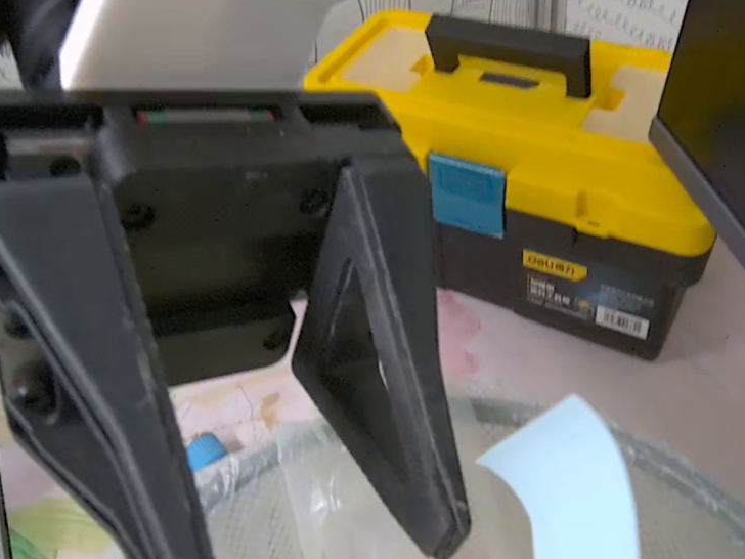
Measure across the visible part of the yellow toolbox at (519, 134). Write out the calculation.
Physical size ≈ 22.2 cm
Endpoints: (464, 292), (554, 34)
Size in the image = √((554 − 464)² + (292 − 34)²) = 273 px
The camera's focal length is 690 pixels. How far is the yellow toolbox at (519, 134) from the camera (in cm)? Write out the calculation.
Depth = focal length × physical size ÷ size in the image = 690 × 22.2 ÷ 273 = 56.1 cm
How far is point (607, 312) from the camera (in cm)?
57.9
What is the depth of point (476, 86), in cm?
56.6
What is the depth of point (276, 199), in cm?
15.6
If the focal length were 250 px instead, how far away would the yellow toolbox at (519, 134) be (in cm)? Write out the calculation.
Depth = focal length × physical size ÷ size in the image = 250 × 22.2 ÷ 273 = 20.3 cm
